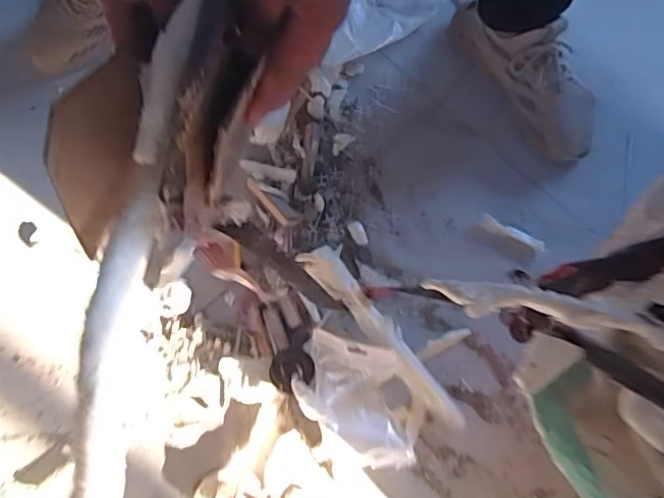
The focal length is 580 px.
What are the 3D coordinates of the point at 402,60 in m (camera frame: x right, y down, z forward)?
(0.107, -0.288, 0.889)

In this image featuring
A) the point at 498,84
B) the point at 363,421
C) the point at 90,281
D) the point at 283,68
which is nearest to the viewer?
the point at 283,68

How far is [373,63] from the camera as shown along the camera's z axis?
34.62 inches

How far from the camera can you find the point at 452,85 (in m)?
0.875

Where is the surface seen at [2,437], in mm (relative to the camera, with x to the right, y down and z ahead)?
(-410, 235, 692)

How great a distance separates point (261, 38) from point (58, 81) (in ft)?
1.932

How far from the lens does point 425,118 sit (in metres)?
0.863

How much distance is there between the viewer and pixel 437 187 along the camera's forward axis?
829 mm

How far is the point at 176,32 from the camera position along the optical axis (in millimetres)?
376

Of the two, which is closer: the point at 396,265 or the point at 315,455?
the point at 315,455

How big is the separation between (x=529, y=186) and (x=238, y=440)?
52.3 cm

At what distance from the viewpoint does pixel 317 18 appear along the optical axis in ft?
1.320

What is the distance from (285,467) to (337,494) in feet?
0.229

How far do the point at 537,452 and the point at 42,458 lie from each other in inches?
24.02

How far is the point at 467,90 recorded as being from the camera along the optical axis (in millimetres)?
871

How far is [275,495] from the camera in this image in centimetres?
69.6

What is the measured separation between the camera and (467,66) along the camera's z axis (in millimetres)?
879

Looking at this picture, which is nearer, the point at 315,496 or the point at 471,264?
the point at 315,496

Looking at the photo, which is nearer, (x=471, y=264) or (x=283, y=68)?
(x=283, y=68)

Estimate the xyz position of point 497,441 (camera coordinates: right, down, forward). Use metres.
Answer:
(0.205, 0.240, 0.735)

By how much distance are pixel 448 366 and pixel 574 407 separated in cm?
29.6

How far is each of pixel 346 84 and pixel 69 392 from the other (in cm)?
57.7

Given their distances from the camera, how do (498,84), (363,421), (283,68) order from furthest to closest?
(498,84)
(363,421)
(283,68)
